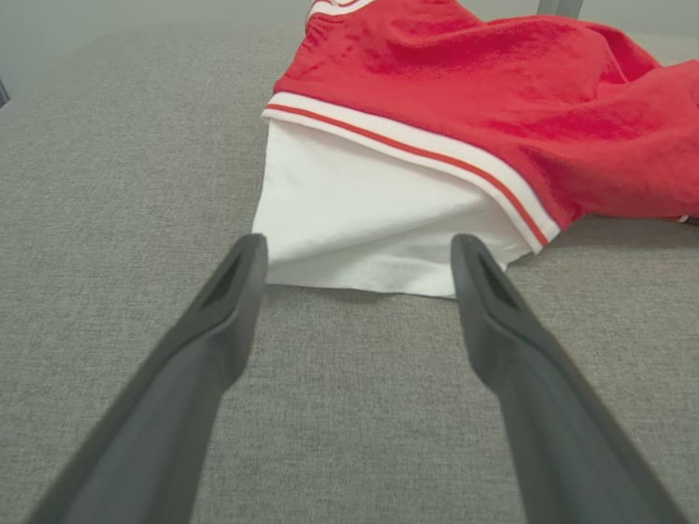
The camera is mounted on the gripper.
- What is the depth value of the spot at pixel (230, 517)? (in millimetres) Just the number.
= 172
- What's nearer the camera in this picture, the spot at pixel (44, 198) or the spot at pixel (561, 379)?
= spot at pixel (561, 379)
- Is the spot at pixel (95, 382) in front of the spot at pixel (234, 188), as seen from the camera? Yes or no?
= yes
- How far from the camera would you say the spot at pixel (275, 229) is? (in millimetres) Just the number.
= 192
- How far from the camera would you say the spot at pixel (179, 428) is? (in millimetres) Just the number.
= 68
